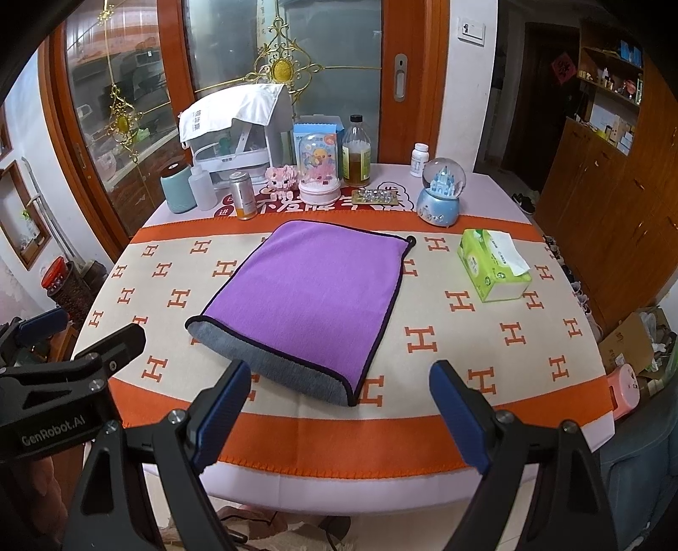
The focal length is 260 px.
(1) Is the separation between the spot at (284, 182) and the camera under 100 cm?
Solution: Yes.
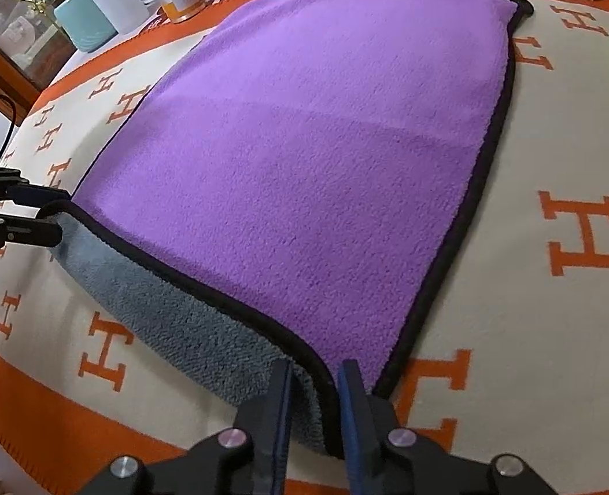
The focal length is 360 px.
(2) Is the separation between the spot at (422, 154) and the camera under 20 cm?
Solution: Yes.
